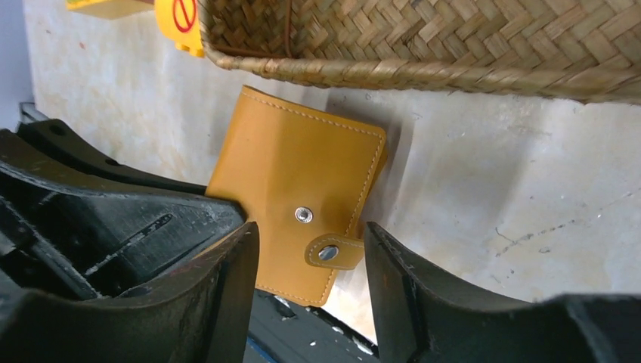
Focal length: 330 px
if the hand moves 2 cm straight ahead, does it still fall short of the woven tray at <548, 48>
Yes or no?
yes
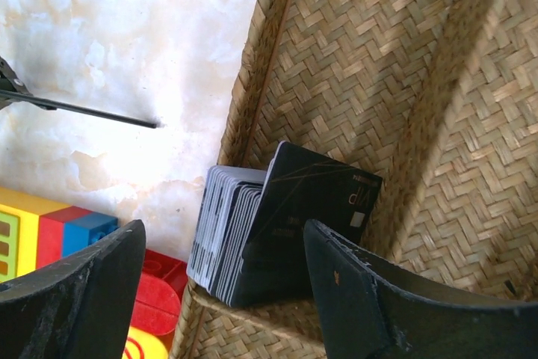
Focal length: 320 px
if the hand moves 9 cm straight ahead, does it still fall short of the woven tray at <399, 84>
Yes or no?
no
